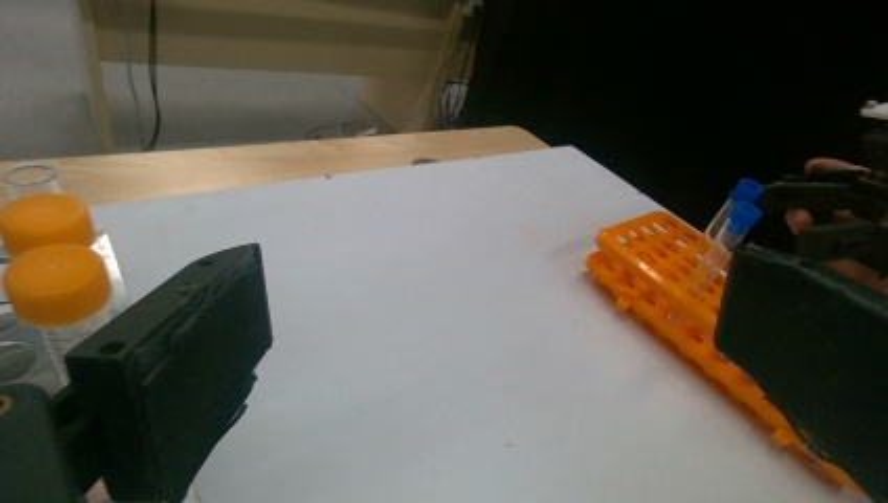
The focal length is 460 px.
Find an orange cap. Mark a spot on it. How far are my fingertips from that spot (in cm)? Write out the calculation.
Where the fingertips would meet: pixel (484, 259), depth ≈ 11.2 cm
Orange cap: pixel (57, 283), depth ≈ 11.1 cm
Ahead = object depth - fingertip depth = 11.1 - 11.2 = -0.1 cm
Right of the fingertips ≈ -10.5 cm
Down from the fingertips ≈ 0.6 cm
Total distance = √(ahead² + right² + down²) = √((-0.1)² + (-10.5)² + 0.6²) = 10.5 cm
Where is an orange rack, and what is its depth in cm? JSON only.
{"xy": [641, 263], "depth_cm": 36.6}
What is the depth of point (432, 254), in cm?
38.0
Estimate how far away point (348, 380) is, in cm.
26.4
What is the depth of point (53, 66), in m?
1.789
